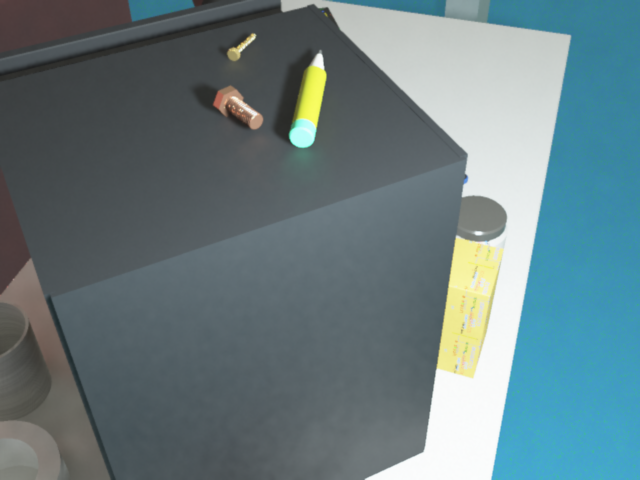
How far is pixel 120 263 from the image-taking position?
0.48 m

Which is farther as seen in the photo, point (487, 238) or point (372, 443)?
point (487, 238)

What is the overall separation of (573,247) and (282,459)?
5.152 ft

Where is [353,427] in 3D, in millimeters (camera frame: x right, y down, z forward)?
(29, 163, 704)

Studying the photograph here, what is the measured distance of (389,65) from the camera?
1311 mm

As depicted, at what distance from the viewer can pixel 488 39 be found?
1.37m

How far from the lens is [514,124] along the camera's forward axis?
1.19 meters

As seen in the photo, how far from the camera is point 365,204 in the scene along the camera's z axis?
52.8 cm

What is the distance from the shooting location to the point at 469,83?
1.27 metres

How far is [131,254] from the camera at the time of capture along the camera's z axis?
483 mm

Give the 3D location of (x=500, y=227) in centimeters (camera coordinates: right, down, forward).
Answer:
(19.6, -1.4, 88.2)

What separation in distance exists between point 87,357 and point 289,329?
143mm

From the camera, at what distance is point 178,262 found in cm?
48.5

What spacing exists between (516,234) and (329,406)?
45.3 centimetres

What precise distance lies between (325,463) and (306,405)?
101mm

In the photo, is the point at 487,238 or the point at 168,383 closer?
the point at 168,383

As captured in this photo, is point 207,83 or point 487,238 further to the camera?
point 487,238
